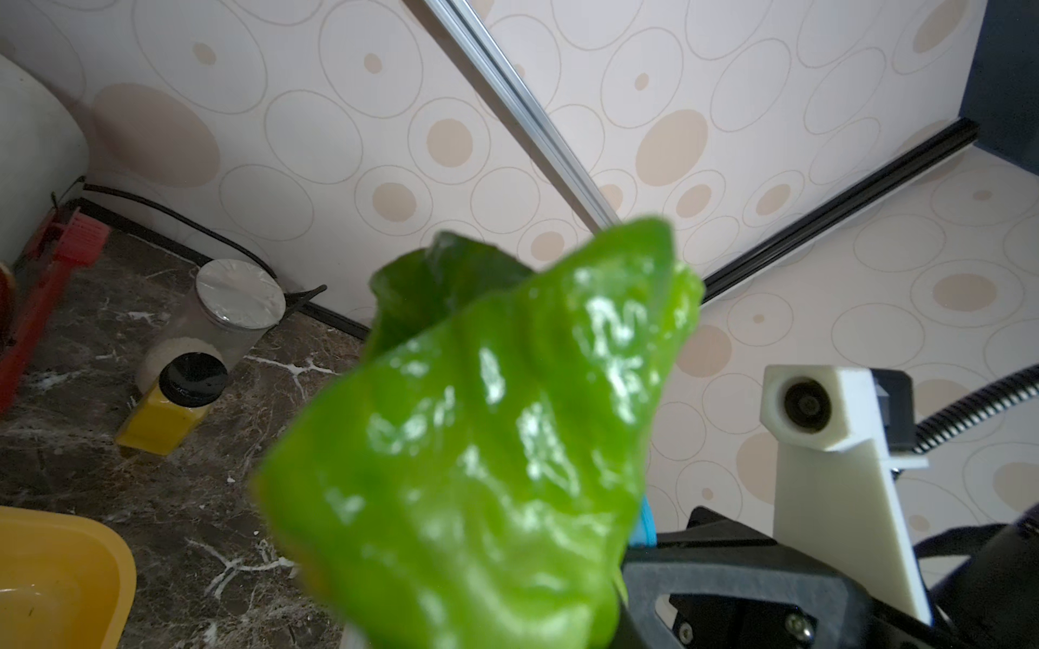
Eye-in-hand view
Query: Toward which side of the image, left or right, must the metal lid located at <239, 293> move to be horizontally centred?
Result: right
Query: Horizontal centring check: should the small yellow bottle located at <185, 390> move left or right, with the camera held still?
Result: right
